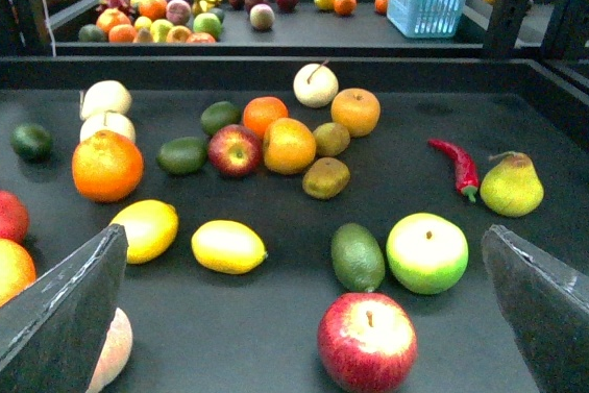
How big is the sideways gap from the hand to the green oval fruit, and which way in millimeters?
88 mm right

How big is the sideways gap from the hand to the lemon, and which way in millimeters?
54 mm left

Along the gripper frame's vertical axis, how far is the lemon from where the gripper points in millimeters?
263 mm down

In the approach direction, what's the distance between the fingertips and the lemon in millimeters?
275 mm

